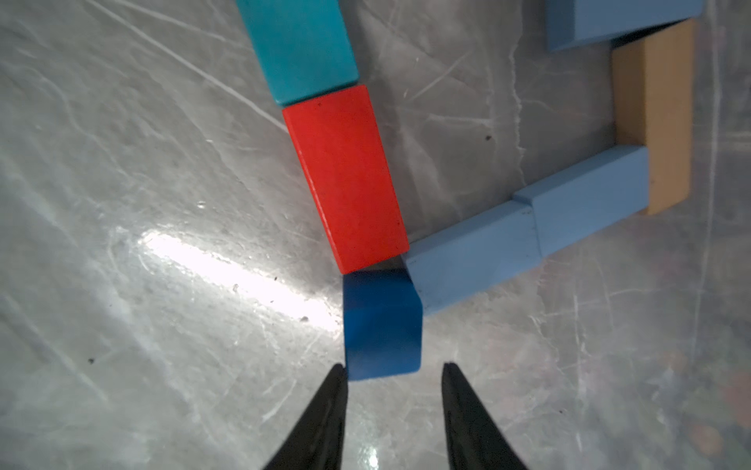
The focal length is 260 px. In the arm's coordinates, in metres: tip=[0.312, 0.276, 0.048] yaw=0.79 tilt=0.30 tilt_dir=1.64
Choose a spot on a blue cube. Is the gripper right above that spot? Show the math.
Blue cube: at (381, 325)
Where the gripper would land: (390, 372)
Offset right in the image ≈ -0.003 m
Offset up in the image ≈ 0.019 m
Image right, in the arm's axes = (cos(yaw), sin(yaw)) = (cos(0.79), sin(0.79)) = (0.704, 0.710)
Image up, in the arm's axes = (-sin(yaw), cos(yaw)) = (-0.710, 0.704)
Move = offset right × image right + offset up × image up = -0.003 × (0.704, 0.710) + 0.019 × (-0.710, 0.704) = (-0.016, 0.011) m
New position = tip + move = (0.312, 0.276) + (-0.016, 0.011) = (0.296, 0.287) m
Length of the move = √((-0.016)² + 0.011²) = 0.019 m
Lined up (within 0.02 m)? 0.019 < 0.02, so yes
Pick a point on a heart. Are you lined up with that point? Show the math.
Heart: at (345, 174)
Where the gripper would land: (390, 372)
Offset right in the image ≈ -0.014 m
Offset up in the image ≈ 0.068 m
Image right, in the arm's axes = (cos(yaw), sin(yaw)) = (cos(0.79), sin(0.79)) = (0.704, 0.710)
Image up, in the arm's axes = (-sin(yaw), cos(yaw)) = (-0.710, 0.704)
Move = offset right × image right + offset up × image up = -0.014 × (0.704, 0.710) + 0.068 × (-0.710, 0.704) = (-0.058, 0.038) m
New position = tip + move = (0.312, 0.276) + (-0.058, 0.038) = (0.254, 0.314) m
Length of the move = √((-0.058)² + 0.038²) = 0.069 m
Lined up (within 0.02 m)? 0.069 ≥ 0.02, so no
